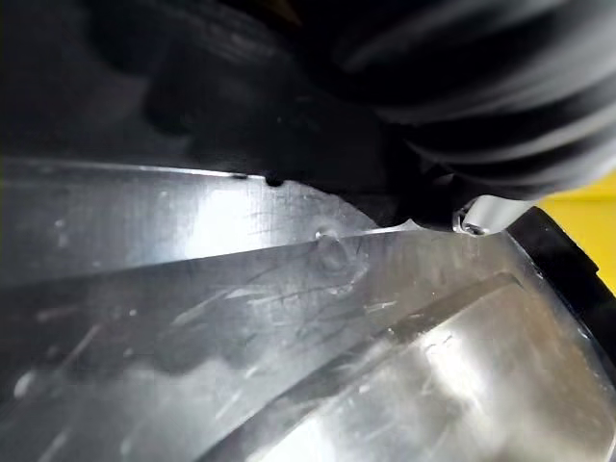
From the viewpoint of this photo, pixel x=603, y=151 is 3in away.
Of pixel x=273, y=303 and pixel x=107, y=297, the camera is farther from pixel x=273, y=303.
From where the picture was taken, pixel x=235, y=52 is about 3in away.
Between pixel x=51, y=272 and pixel x=317, y=325, the object deeper in the scene is pixel x=317, y=325.
The straight-line distance between pixel x=51, y=272 and pixel x=235, y=52 is 3in.
Pixel x=214, y=359 appears at a camera distance of 3in.
A string stretched from pixel x=273, y=303 to pixel x=214, y=359 would measure 1in.
